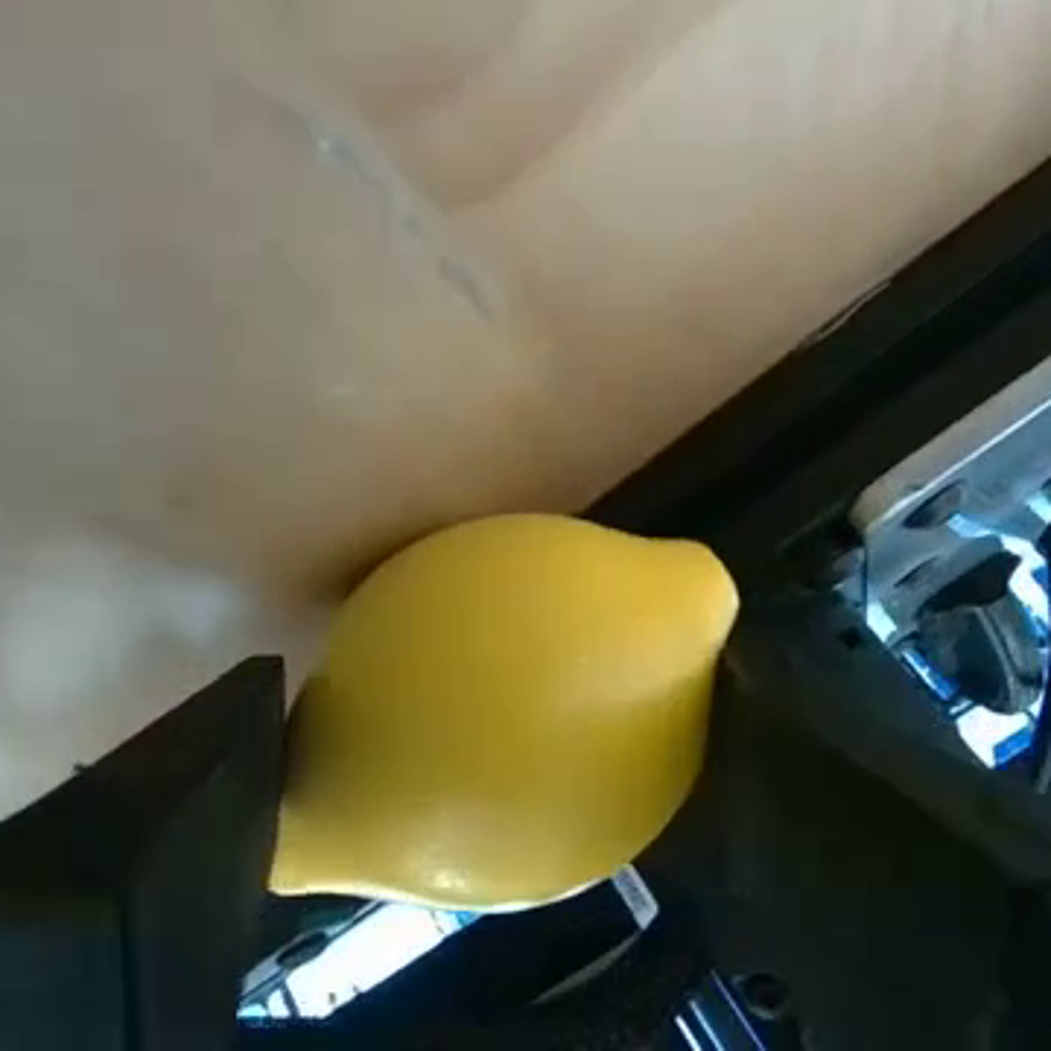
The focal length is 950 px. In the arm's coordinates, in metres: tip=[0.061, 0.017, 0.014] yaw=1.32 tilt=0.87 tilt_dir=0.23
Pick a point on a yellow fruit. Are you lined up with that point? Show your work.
Yellow fruit: pixel (500, 713)
Where the gripper would land, going straight down: (399, 535)
Offset right in the picture ≈ -0.005 m, after correcting for the viewing angle (in raw pixels, the point is right of the landing spot)
Offset up in the picture ≈ 0.017 m, after correcting for the viewing angle (in raw pixels, the point is below the landing spot)
Picture right, in the arm's axes = (cos(yaw), sin(yaw)) = (cos(1.32), sin(1.32)) = (0.248, 0.969)
Picture up, in the arm's axes = (-sin(yaw), cos(yaw)) = (-0.969, 0.248)
Move = offset right * picture right + offset up * picture up = -0.005 * (0.248, 0.969) + 0.017 * (-0.969, 0.248) = (-0.018, -0.001) m
Target = tip + move = (0.061, 0.017) + (-0.018, -0.001) = (0.043, 0.016) m
Distance to move = sqrt((-0.018)^2 + (-0.001)^2) = 0.018 m
Lined up (within 0.02 m)? 0.018 < 0.02, so yes
